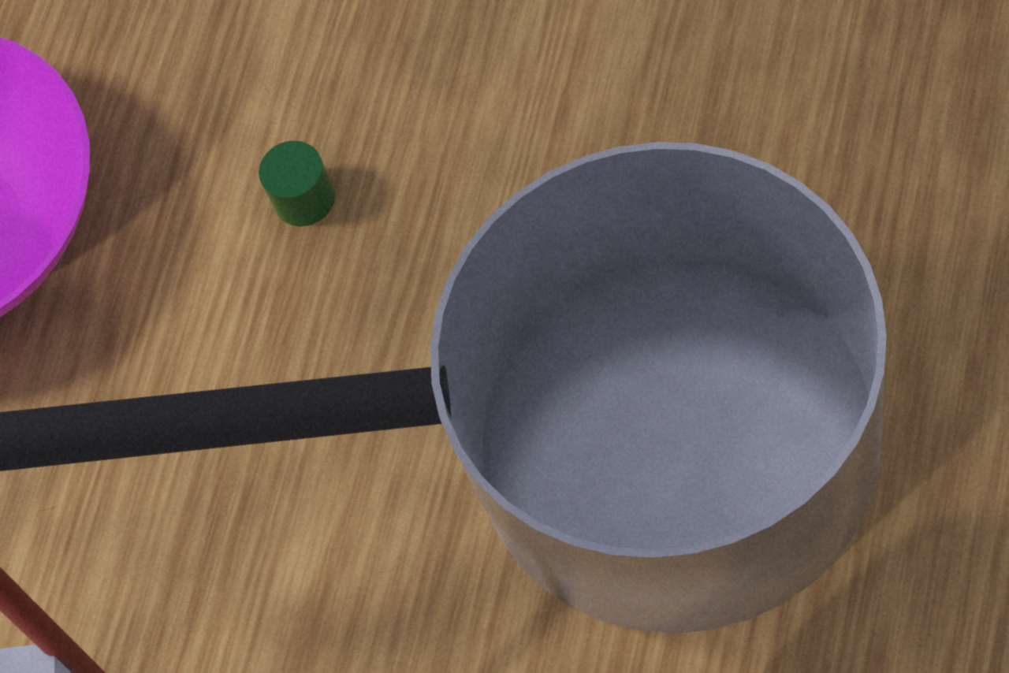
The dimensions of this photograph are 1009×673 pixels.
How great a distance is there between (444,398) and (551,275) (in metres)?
0.11

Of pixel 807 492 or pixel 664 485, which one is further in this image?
pixel 664 485

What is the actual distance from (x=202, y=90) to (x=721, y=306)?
0.26 meters

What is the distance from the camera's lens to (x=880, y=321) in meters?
0.89

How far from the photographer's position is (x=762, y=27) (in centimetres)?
106.1

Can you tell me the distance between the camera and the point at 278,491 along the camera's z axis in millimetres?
1002

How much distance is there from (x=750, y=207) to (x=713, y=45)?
0.13 m

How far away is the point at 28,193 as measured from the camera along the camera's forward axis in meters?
1.08

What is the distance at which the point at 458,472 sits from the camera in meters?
0.99

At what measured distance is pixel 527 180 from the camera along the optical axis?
104.6 centimetres

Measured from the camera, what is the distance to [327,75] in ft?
3.56

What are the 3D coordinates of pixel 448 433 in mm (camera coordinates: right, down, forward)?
(-21, 36, 897)

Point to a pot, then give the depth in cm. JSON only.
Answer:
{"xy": [608, 388], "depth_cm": 99.5}

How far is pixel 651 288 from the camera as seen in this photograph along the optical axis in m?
1.01

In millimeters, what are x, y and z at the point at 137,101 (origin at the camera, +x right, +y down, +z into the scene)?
(-166, -106, 1094)

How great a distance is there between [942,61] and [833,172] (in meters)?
0.07
